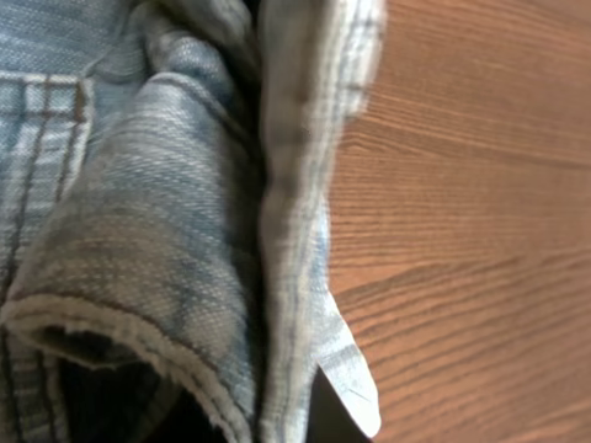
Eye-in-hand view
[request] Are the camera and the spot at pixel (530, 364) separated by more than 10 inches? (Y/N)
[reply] Y
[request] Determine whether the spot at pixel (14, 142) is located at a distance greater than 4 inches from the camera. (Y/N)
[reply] Y
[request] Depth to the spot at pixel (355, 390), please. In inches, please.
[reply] 8.9 inches
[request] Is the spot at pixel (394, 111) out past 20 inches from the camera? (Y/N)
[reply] N
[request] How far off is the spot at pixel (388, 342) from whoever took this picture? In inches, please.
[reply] 9.9 inches
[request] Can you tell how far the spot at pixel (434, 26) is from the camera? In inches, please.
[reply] 13.4 inches
